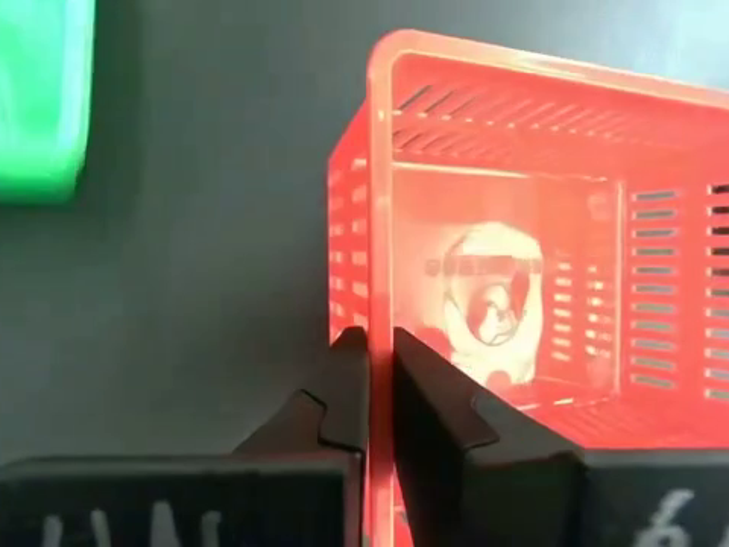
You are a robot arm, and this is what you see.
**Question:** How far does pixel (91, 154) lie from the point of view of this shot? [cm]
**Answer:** 16.7cm

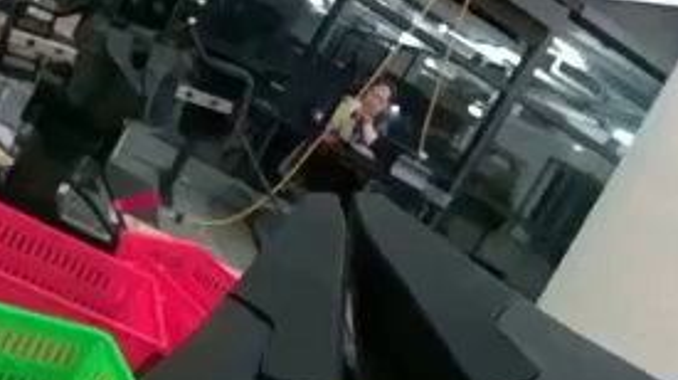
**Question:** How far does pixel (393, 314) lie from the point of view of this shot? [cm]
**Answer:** 8.6cm

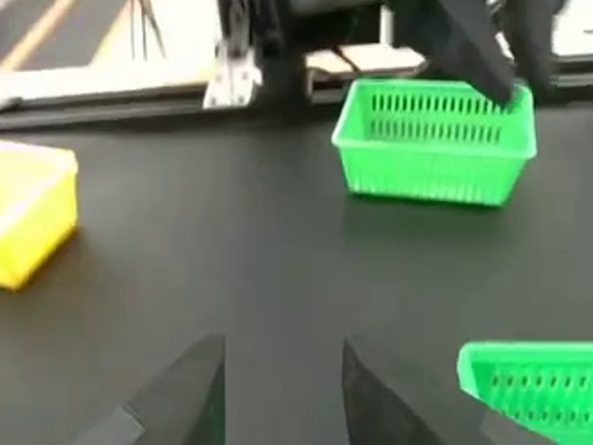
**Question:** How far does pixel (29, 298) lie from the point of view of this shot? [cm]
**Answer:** 43.9cm

